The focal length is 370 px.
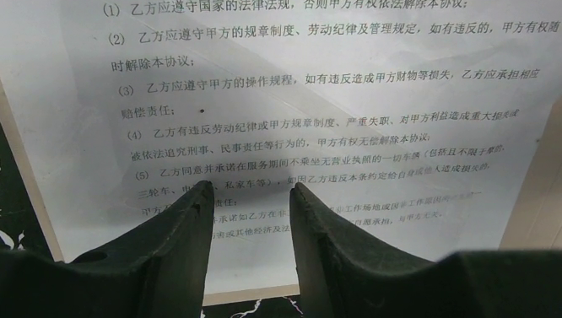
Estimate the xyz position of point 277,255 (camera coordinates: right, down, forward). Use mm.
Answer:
(-2, 45, 175)

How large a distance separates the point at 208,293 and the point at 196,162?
77mm

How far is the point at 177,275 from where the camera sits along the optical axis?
8.2 centimetres

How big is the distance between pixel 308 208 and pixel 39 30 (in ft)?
0.32

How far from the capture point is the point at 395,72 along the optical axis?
0.443 feet

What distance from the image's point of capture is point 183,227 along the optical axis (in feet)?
0.31

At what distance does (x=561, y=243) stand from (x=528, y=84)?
11.5cm

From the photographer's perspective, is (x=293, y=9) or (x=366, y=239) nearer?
(x=366, y=239)

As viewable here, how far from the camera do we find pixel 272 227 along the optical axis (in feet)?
0.54

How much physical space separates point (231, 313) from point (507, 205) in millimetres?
149

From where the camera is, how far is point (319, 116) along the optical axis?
0.14 metres

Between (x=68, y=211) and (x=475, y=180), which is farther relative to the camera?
(x=475, y=180)

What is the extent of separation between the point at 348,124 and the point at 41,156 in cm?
11.5

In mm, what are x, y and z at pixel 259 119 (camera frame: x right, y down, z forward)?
(-8, -15, 134)

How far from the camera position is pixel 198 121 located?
130mm

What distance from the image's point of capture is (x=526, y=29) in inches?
5.34

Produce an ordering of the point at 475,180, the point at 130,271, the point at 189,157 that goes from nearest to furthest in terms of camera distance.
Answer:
the point at 130,271, the point at 189,157, the point at 475,180

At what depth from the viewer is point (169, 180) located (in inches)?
5.58

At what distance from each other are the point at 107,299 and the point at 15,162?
0.358ft

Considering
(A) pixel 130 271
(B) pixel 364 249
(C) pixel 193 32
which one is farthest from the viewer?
(C) pixel 193 32

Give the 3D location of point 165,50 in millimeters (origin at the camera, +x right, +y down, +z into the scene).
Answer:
(-37, -35, 115)

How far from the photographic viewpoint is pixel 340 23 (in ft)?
0.40

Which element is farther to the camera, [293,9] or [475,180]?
[475,180]
